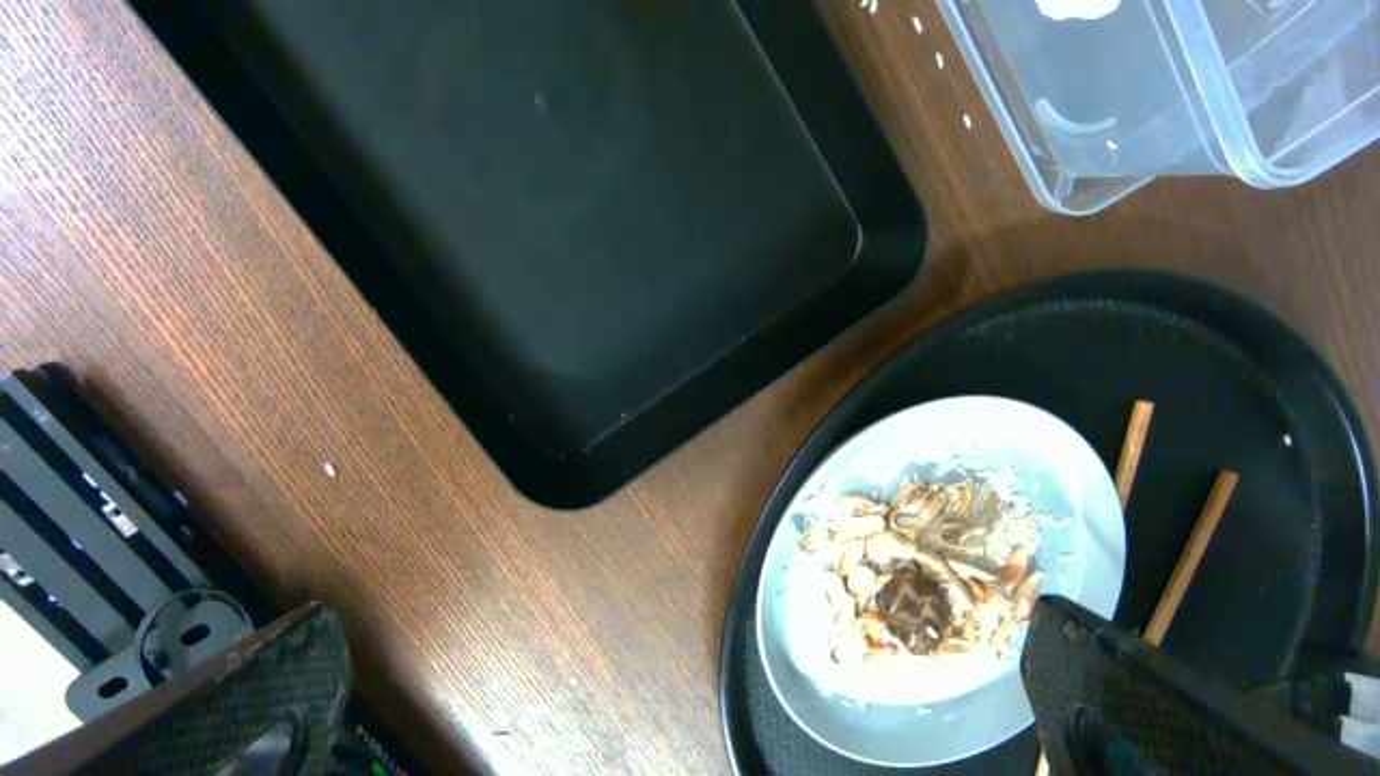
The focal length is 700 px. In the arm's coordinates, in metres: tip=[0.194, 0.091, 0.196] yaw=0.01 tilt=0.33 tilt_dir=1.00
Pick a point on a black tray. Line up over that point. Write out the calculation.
Black tray: at (1100, 341)
Going straight down, the gripper lands at: (599, 378)
Gap right in the picture ≈ 0.240 m
Gap up in the picture ≈ 0.015 m
Picture right, in the arm's axes = (cos(yaw), sin(yaw)) = (cos(0.01), sin(0.01)) = (1.000, 0.010)
Picture up, in the arm's axes = (-sin(yaw), cos(yaw)) = (-0.010, 1.000)
Move = gap right · picture right + gap up · picture up = 0.240 · (1.000, 0.010) + 0.015 · (-0.010, 1.000) = (0.240, 0.017) m
New position = tip + move = (0.194, 0.091) + (0.240, 0.017) = (0.434, 0.108) m
Distance to move = √(0.240² + 0.017²) = 0.241 m
Lined up already (within 0.02 m)? 0.241 ≥ 0.02, so no
